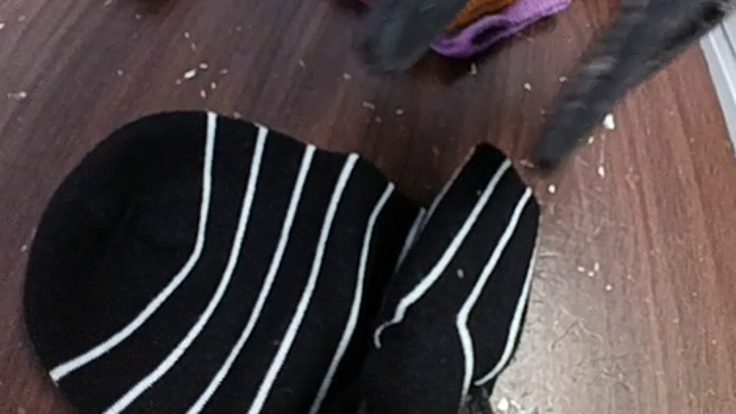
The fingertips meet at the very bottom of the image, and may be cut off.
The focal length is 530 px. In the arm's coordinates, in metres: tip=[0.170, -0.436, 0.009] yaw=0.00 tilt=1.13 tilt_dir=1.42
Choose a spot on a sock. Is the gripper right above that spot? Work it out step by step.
Sock: at (214, 257)
Spot straight below the gripper: (423, 408)
Error right in the image ≈ -0.045 m
Error up in the image ≈ 0.030 m
Image right, in the arm's axes = (cos(yaw), sin(yaw)) = (cos(0.00), sin(0.00)) = (1.000, 0.000)
Image up, in the arm's axes = (-sin(yaw), cos(yaw)) = (0.000, 1.000)
Move = error right × image right + error up × image up = -0.045 × (1.000, 0.000) + 0.030 × (0.000, 1.000) = (-0.045, 0.030) m
Goal = tip + move = (0.170, -0.436) + (-0.045, 0.030) = (0.125, -0.406) m
Distance to move = √((-0.045)² + 0.030²) = 0.054 m
Lined up (within 0.02 m)? 0.054 ≥ 0.02, so no
